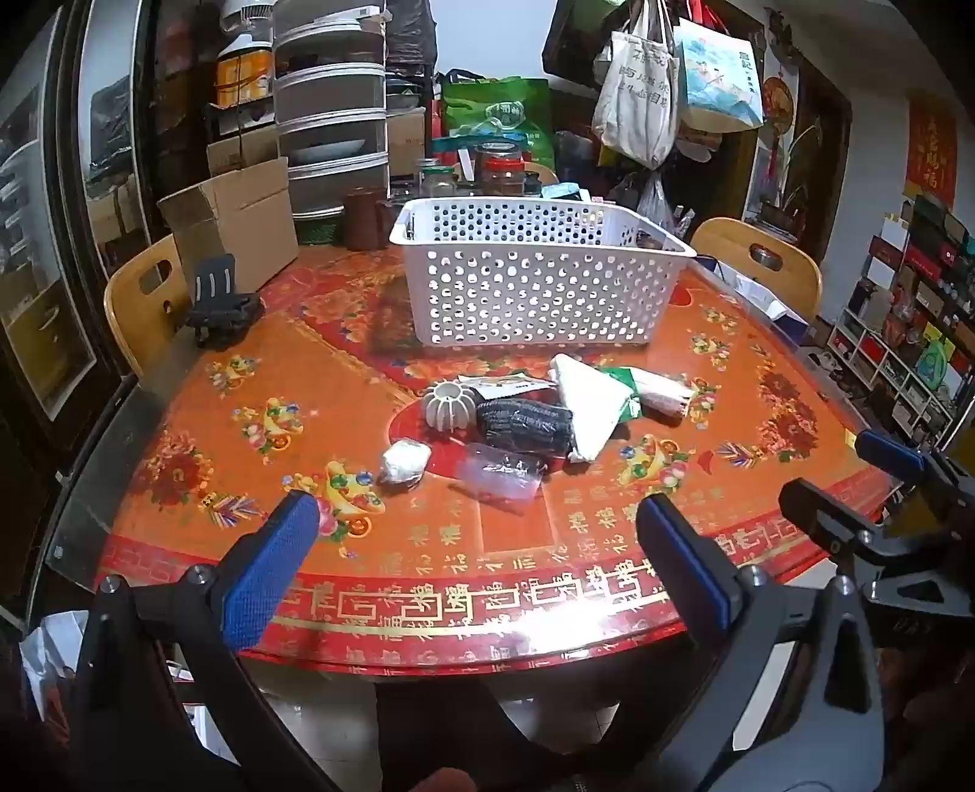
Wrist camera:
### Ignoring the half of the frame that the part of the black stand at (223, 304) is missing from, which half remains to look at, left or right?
left

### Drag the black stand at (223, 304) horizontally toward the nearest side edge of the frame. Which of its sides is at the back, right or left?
right

